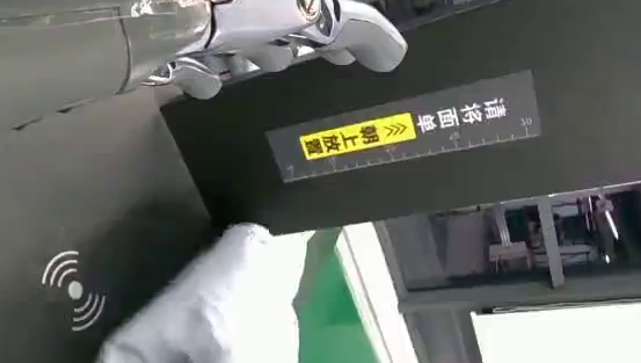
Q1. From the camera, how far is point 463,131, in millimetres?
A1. 370 mm

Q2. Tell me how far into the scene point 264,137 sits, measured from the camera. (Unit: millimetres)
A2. 413 mm

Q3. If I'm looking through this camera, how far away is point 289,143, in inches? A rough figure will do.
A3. 16 in

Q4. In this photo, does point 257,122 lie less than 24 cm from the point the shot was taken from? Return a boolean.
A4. false

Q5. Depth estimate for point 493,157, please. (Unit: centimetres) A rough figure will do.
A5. 37 cm

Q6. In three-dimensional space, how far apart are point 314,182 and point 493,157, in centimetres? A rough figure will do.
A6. 14 cm

